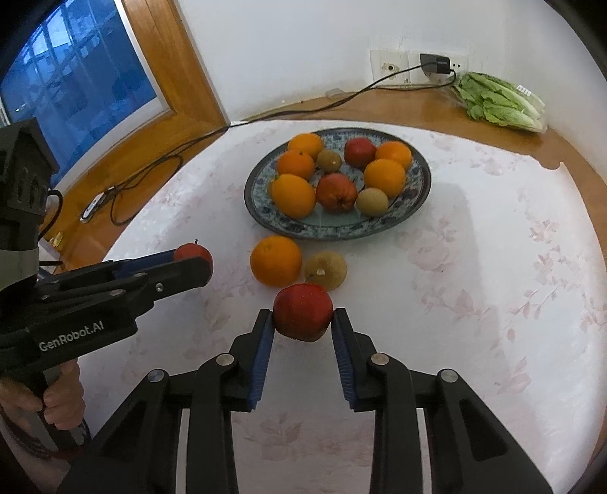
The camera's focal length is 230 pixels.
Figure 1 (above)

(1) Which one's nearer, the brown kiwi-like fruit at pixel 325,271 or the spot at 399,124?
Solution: the brown kiwi-like fruit at pixel 325,271
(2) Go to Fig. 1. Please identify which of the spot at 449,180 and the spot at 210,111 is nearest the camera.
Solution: the spot at 449,180
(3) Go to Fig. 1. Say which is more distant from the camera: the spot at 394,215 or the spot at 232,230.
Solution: the spot at 232,230
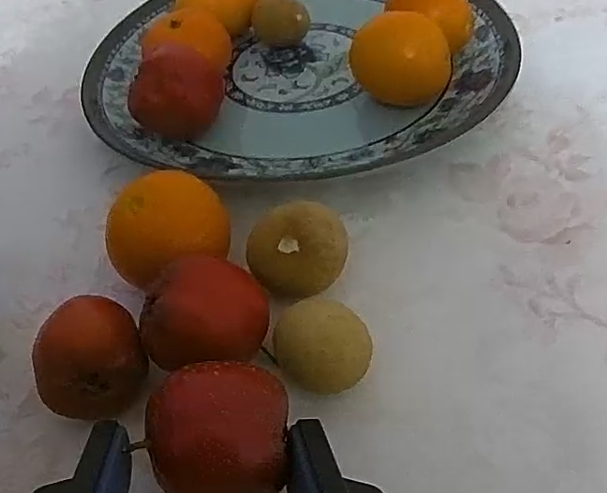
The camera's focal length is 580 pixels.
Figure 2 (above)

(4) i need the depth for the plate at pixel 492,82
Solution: about 0.195 m
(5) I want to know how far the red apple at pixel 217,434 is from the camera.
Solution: about 0.106 m
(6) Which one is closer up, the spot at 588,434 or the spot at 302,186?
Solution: the spot at 588,434
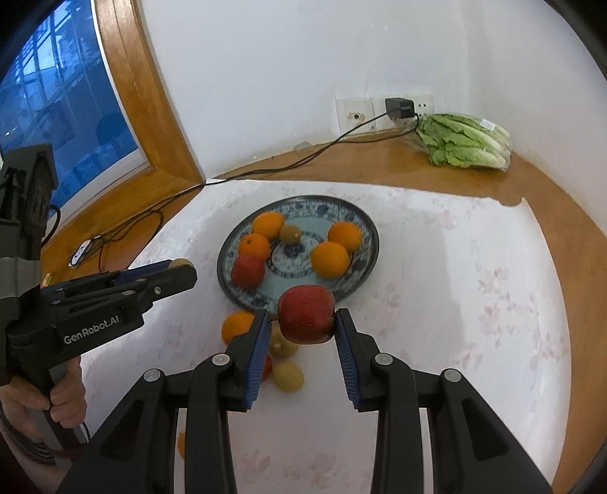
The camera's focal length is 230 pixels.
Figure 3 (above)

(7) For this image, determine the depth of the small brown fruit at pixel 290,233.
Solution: about 0.254 m
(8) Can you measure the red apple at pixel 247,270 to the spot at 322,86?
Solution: about 0.424 m
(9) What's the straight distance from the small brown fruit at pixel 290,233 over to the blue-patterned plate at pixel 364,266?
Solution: about 0.088 m
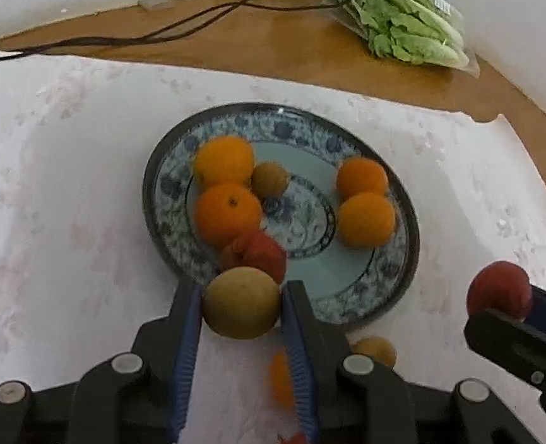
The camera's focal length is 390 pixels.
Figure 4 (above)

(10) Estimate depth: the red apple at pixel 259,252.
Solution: about 0.182 m
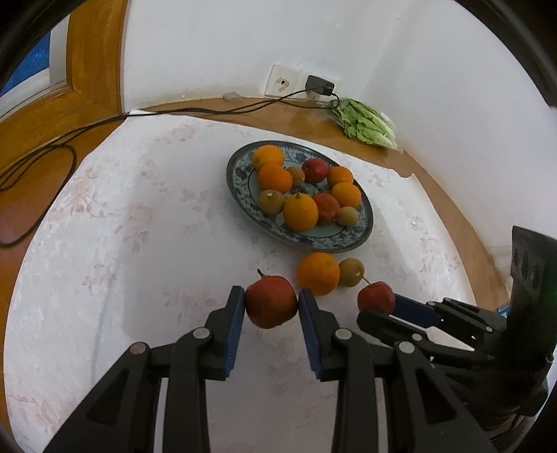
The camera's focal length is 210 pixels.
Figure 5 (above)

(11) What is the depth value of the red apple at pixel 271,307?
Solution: about 0.109 m
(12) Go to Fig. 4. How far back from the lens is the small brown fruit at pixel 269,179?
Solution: about 0.231 m
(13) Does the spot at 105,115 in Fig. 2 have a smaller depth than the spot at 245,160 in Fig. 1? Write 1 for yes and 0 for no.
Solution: 1
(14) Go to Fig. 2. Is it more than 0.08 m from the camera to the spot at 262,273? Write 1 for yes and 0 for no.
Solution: 1
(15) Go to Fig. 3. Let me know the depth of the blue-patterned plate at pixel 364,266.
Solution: about 0.215 m
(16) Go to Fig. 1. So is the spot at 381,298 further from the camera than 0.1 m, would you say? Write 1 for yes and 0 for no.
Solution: 1
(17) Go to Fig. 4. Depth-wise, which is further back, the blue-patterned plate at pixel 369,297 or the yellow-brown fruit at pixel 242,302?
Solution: the blue-patterned plate
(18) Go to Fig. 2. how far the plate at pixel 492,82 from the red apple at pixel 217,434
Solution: about 0.155 m
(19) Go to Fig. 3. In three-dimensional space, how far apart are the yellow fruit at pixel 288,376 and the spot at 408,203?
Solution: about 0.254 m
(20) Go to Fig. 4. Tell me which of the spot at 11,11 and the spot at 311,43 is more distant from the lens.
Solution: the spot at 311,43
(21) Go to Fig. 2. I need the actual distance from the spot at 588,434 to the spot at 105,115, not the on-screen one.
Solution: about 0.192 m
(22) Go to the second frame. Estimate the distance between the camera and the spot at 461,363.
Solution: about 0.145 m
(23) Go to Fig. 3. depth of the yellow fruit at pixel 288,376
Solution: about 0.155 m
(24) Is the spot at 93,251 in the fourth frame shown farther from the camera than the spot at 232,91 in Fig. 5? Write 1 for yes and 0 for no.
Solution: 0
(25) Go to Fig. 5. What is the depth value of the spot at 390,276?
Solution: about 0.213 m
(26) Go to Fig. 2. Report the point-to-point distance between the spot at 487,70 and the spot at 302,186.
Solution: about 0.086 m
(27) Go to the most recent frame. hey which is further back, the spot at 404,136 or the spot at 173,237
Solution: the spot at 404,136
